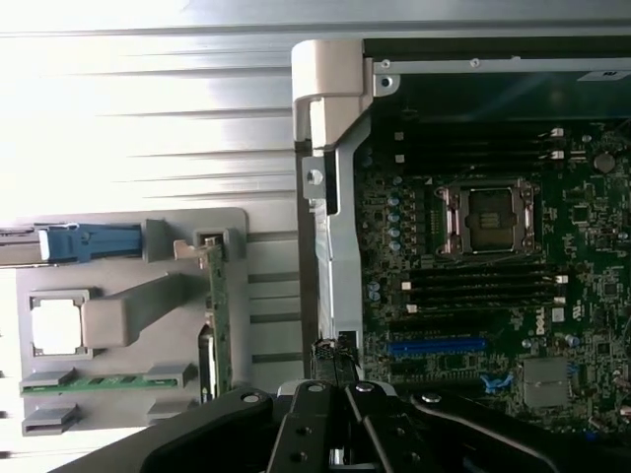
Query: When pixel columns are numbered from the right, which object has the smaller column index, the processor socket seen at (489, 219) or the silver bracket seen at (314, 177)?
Result: the processor socket
Query: Which way, right or left in the camera's view, would the silver bracket seen at (314, 177) move if kicked on the side turned toward the processor socket seen at (489, 219)?
Result: left
Query: Pulled directly away from the camera, would the processor socket seen at (489, 219) lead the way ahead of the silver bracket seen at (314, 177)?
Result: yes
